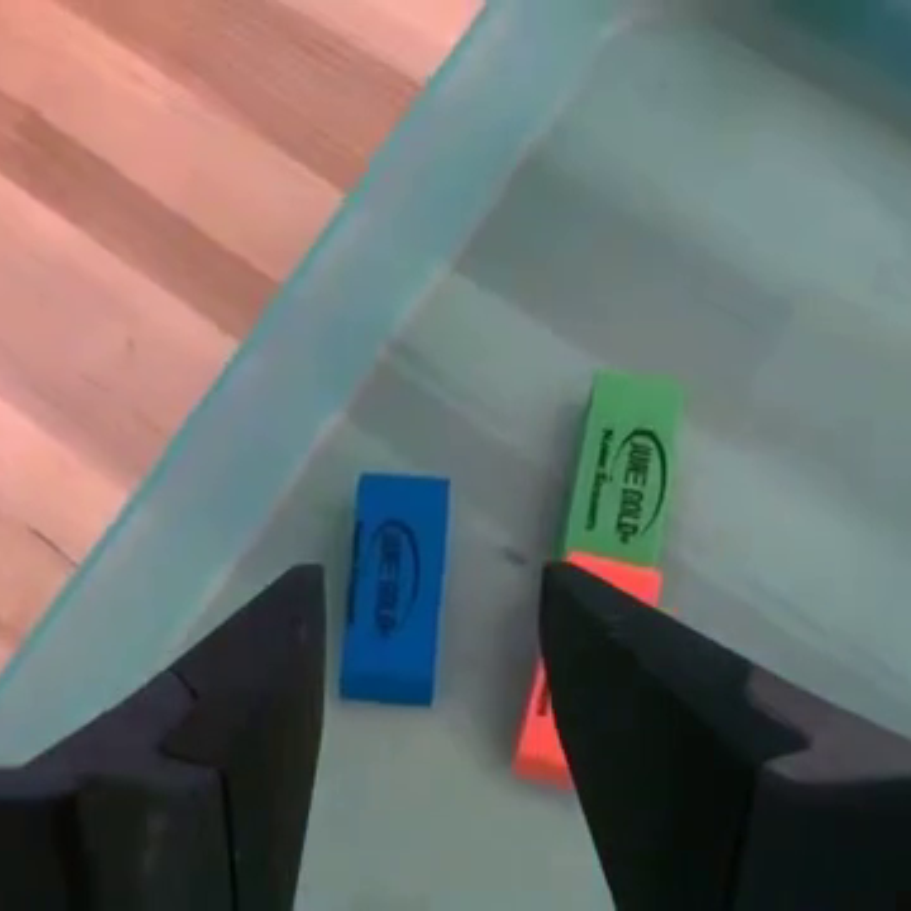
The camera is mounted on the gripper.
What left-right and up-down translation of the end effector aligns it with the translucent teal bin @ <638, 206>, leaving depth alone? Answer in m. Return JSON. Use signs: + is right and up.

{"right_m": 0.053, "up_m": 0.044}

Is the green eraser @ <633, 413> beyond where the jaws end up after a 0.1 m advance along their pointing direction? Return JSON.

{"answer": false}

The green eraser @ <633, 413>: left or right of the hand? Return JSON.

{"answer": "right"}

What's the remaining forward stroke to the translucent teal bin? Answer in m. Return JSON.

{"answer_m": 0.105}

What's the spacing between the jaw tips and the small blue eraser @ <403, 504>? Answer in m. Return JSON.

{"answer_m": 0.069}

